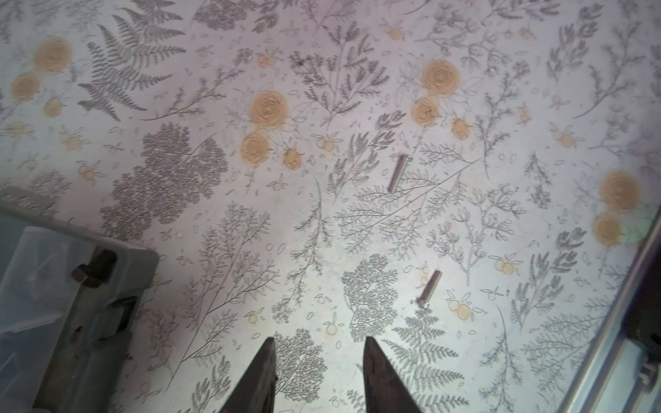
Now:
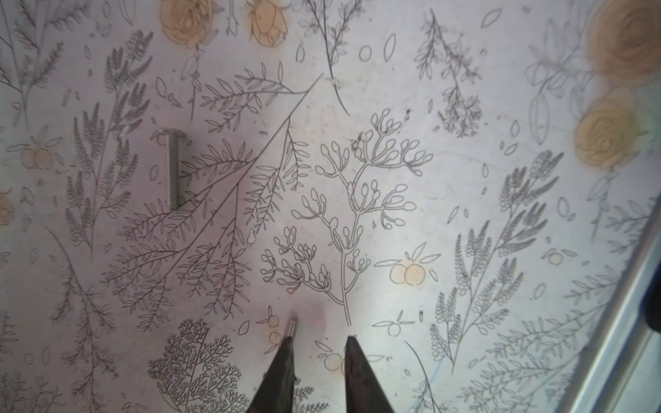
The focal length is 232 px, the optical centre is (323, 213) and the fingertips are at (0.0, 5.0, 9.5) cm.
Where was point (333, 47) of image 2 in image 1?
[488, 149]
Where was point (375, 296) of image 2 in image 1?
[485, 273]
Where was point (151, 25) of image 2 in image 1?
[406, 110]
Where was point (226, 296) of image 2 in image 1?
[403, 247]
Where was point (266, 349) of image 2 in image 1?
[417, 285]
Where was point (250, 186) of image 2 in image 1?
[432, 195]
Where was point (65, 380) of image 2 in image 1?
[286, 267]
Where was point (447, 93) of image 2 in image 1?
[536, 186]
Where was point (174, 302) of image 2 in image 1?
[372, 241]
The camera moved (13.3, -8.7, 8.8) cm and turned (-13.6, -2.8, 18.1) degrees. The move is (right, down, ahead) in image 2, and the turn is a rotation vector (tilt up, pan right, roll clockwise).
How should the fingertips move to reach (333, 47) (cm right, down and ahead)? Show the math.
In image 1: (488, 149)
Lens distortion: small
Without the rotation = (488, 149) rotated by (13.6, 2.8, -18.1) degrees = (487, 20)
Disparity in x = 487 - 333 = 154 px
Pixels from centre = 487 - 323 = 164 px
Depth = (focal length * move right - pixels from centre * move ahead) / disparity = (232 * 13.3 - 164 * 8.8) / 154 = (3085.6 - 1443.2) / 154 = 1642.4 / 154 = 10.7 cm
Right of the camera ~ 0.5 cm
Down from the camera ~ -7.2 cm
From the fingertips = (right, down, depth) - fingertips = (0.5, -7.2, 10.7) - (0.0, 5.0, 9.5) = (0.5, -12.2, 1.2) cm
Between the fingers? no
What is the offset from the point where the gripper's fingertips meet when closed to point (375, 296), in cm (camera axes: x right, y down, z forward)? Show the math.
In image 1: (485, 273)
Lens distortion: small
Without the rotation = (485, 273) rotated by (13.6, 2.8, -18.1) degrees = (504, 163)
Disparity in y = 163 - 296 = -133 px
Pixels from centre = 163 - 213 = -50 px
Depth = (focal length * move down - pixels from centre * move ahead) / disparity = (232 * (-8.7) - (-50) * 8.8) / (-133) = (-2018.4 - (-440)) / (-133) = -1578.4 / (-133) = 11.9 cm
Right of the camera ~ 2.7 cm
Down from the camera ~ 4.0 cm
From the fingertips = (right, down, depth) - fingertips = (2.7, 4.0, 11.9) - (0.0, 5.0, 9.5) = (2.7, -1.0, 2.4) cm
Between the fingers? no
